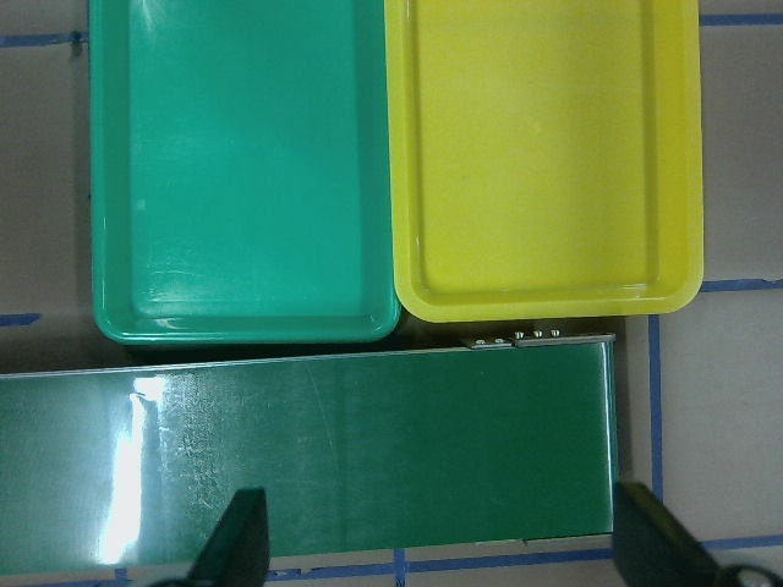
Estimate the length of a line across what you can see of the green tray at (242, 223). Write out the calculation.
Physical span ≈ 24.4 cm
Edges: (93, 172), (386, 169)
Span in the image = √((386 - 93)² + (172 - 169)²) = 293 px
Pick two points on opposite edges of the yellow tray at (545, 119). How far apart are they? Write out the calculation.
Physical span ≈ 26.4 cm
Edges: (392, 161), (700, 153)
Span in the image = √((700 - 392)² + (161 - 153)²) = 308 px
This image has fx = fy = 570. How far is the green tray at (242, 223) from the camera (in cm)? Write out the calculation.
Distance from the camera = focal length × physical span / span in the image = 570 × 24.4 / 293 = 47.5 cm
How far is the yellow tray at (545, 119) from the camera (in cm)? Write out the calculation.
Distance from the camera = focal length × physical span / span in the image = 570 × 26.4 / 308 = 48.9 cm
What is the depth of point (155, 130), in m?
0.486
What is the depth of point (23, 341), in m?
0.491
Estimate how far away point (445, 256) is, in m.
0.502
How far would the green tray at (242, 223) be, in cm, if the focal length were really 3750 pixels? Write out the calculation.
Distance from the camera = focal length × physical span / span in the image = 3750 × 24.4 / 293 = 312.3 cm
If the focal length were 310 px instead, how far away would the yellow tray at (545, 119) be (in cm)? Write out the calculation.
Distance from the camera = focal length × physical span / span in the image = 310 × 26.4 / 308 = 26.6 cm
